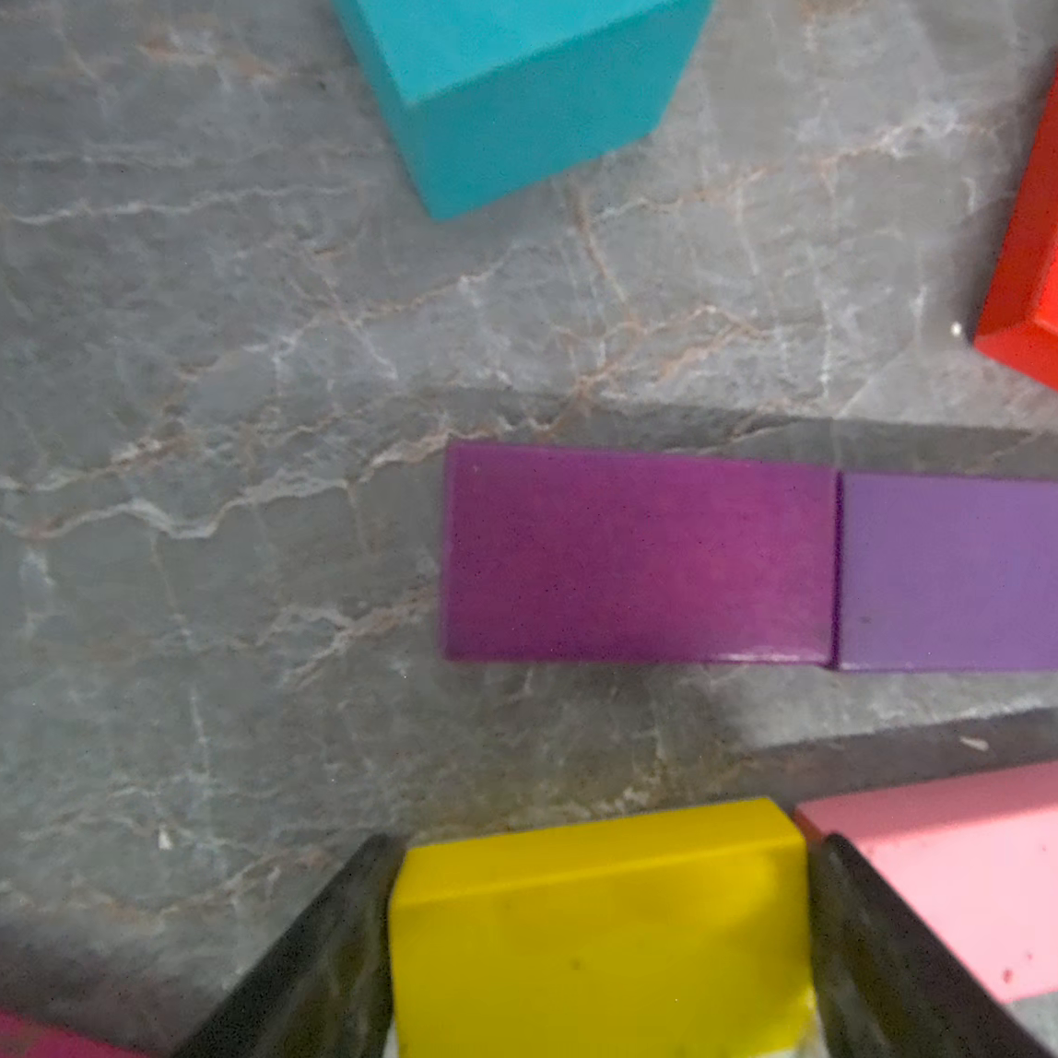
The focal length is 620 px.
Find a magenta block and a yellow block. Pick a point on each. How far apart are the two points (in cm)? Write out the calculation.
Magenta block: at (617, 557), depth ~ 8.9 cm
Yellow block: at (617, 936), depth ~ 8.6 cm
Gap across the image ~ 4.9 cm
Depth gap = 8.9 - 8.6 = 0.3 cm
Distance = sqrt(gap across the image**2 + depth gap**2) = sqrt(4.9**2 + 0.3**2) = 4.9 cm
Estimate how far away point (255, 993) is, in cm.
6.4
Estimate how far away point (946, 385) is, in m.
0.114
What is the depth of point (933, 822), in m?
0.098
